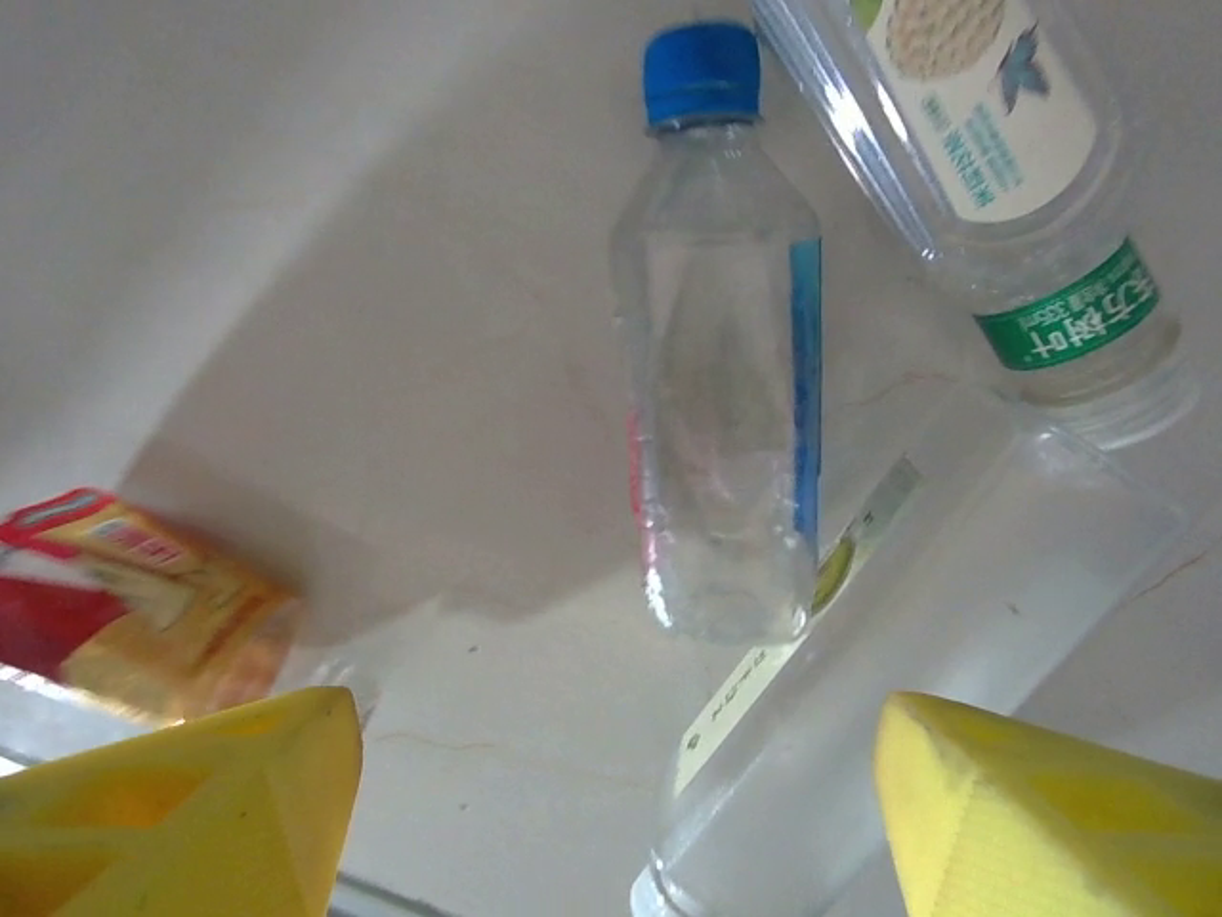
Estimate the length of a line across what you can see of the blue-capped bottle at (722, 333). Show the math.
Actual size: about 5.3 cm
Endpoints: (623, 333), (820, 333)
Apparent size = 820 - 623 = 197 px
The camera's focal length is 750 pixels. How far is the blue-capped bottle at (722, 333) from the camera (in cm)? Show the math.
Distance from the camera = focal length * actual size / apparent size = 750 * 5.3 / 197 = 20.2 cm
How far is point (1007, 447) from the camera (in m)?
0.190
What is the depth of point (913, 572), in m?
0.193
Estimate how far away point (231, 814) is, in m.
0.065
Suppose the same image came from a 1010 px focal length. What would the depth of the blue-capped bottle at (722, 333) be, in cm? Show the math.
Distance from the camera = focal length * actual size / apparent size = 1010 * 5.3 / 197 = 27.2 cm
